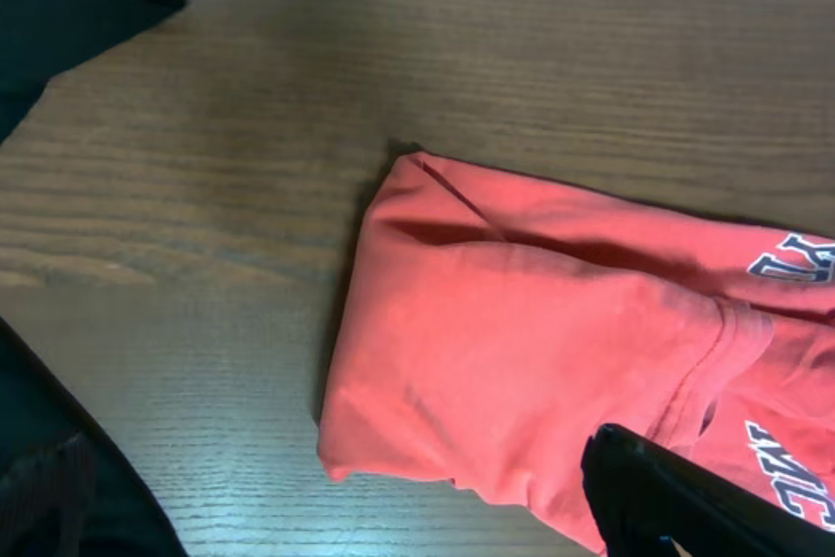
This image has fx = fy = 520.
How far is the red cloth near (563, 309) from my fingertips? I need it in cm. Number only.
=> 20.6
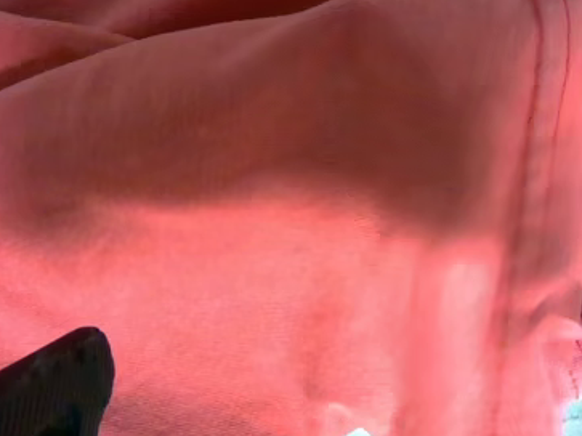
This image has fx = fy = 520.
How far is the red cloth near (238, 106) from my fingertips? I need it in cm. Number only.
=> 7.0
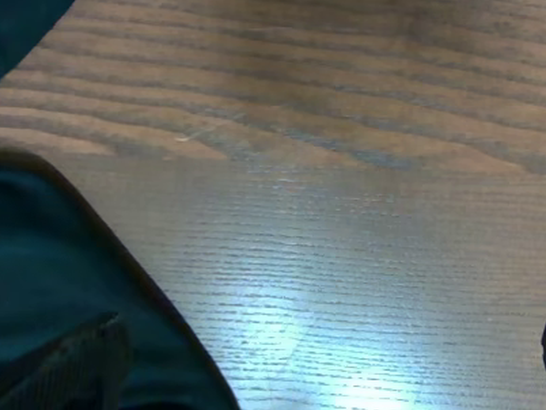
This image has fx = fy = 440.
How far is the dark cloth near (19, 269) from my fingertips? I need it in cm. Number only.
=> 21.0
